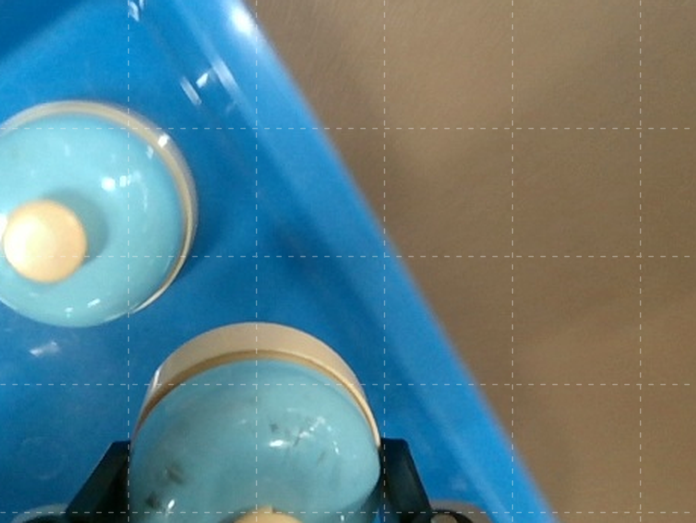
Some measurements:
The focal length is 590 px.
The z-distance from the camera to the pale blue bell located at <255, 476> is 4.7 inches.
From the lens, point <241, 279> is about 7.3 inches away.
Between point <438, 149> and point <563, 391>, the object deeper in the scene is point <563, 391>.
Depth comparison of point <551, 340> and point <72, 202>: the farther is point <551, 340>.
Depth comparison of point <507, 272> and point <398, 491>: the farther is point <507, 272>.
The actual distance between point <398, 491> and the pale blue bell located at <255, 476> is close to 1.2 inches.
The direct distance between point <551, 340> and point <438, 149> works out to 3.1 inches.
